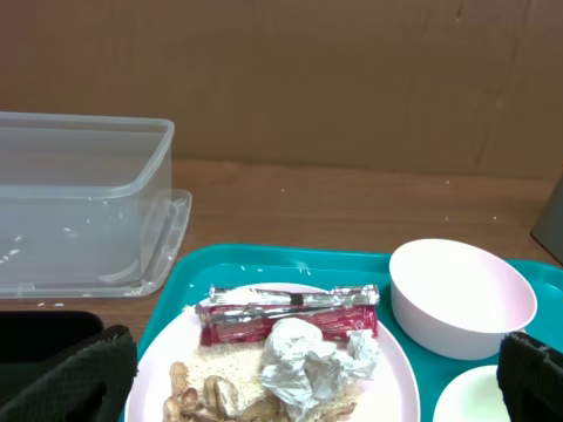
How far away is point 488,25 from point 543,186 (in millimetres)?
280

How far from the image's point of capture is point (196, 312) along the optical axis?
28.8 cm

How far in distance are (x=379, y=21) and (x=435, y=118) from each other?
0.170 m

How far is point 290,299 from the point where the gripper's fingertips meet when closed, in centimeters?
18.4

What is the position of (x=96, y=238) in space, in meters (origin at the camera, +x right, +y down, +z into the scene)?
(-0.148, 0.022, 0.323)

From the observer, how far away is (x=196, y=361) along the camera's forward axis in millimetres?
278

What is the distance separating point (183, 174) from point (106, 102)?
0.158 meters

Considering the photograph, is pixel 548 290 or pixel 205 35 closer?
pixel 548 290

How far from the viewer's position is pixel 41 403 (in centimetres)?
6.8

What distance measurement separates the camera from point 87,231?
1.038 ft

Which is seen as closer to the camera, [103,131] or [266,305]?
[266,305]

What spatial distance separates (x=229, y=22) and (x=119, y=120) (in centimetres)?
20.4

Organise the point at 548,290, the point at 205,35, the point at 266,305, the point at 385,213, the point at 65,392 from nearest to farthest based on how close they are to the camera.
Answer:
the point at 65,392 < the point at 266,305 < the point at 548,290 < the point at 385,213 < the point at 205,35

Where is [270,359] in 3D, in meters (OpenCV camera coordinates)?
(-0.007, 0.094, 0.243)

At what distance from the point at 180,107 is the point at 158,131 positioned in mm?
153

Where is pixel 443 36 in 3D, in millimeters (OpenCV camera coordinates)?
(230, -247, 518)

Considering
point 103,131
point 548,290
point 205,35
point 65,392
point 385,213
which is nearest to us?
point 65,392

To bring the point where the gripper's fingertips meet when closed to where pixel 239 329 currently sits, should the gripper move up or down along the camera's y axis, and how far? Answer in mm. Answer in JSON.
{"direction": "down", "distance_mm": 51}

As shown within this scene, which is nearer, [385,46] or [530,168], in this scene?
[385,46]

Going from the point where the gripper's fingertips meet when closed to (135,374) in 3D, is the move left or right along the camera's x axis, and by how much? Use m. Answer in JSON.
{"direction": "left", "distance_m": 0.046}

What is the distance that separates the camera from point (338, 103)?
57.0cm

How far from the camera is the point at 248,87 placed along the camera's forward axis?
56.4cm

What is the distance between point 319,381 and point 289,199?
309mm

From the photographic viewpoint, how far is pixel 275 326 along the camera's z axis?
257 mm

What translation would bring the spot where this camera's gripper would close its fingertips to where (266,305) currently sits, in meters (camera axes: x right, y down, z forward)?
(-0.018, 0.034, 0.182)

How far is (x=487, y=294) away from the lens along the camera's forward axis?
33.2 centimetres

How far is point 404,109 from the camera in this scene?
56.9cm
